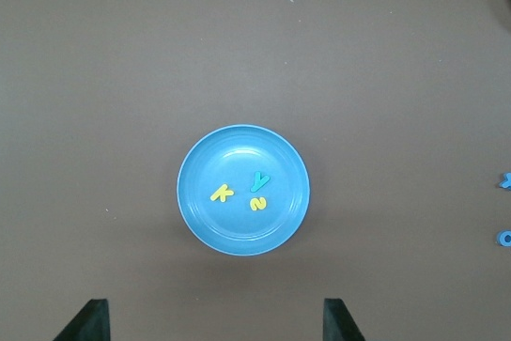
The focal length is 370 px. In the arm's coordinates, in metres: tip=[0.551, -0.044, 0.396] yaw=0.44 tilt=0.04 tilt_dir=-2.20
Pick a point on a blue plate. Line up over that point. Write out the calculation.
Blue plate: at (242, 181)
Going straight down, the gripper lands at: (244, 181)
Gap right in the image: about -0.002 m
Gap up in the image: about 0.000 m
Image right, in the arm's axes = (cos(yaw), sin(yaw)) = (cos(0.44), sin(0.44)) = (0.905, 0.426)
Image up, in the arm's axes = (-sin(yaw), cos(yaw)) = (-0.426, 0.905)
Move = gap right * image right + gap up * image up = -0.002 * (0.905, 0.426) + 0.000 * (-0.426, 0.905) = (-0.002, -0.001) m
New position = tip + move = (0.551, -0.044) + (-0.002, -0.001) = (0.549, -0.045) m
Length of the move = sqrt((-0.002)^2 + (-0.001)^2) = 0.002 m
Already lined up (within 0.02 m)? 0.002 < 0.02, so yes
